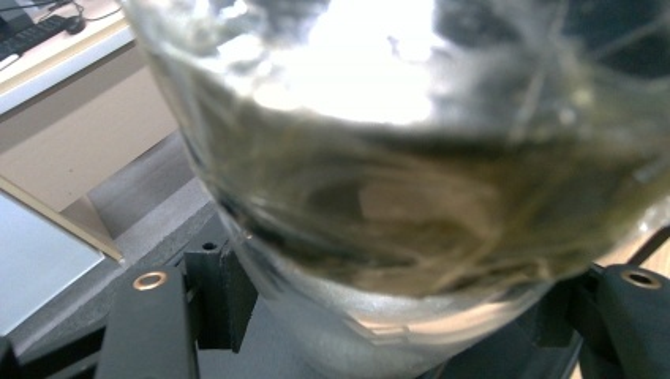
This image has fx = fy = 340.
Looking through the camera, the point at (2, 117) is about 1495 millimetres away.
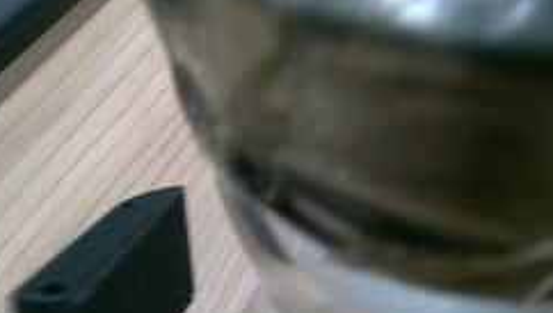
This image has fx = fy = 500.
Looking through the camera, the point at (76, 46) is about 154 millimetres away.
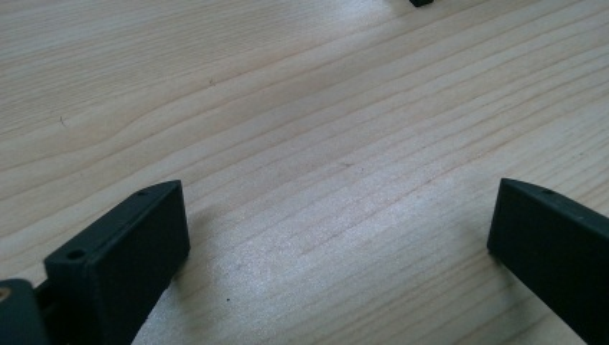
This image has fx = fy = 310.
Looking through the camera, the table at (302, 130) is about 148 millimetres away.
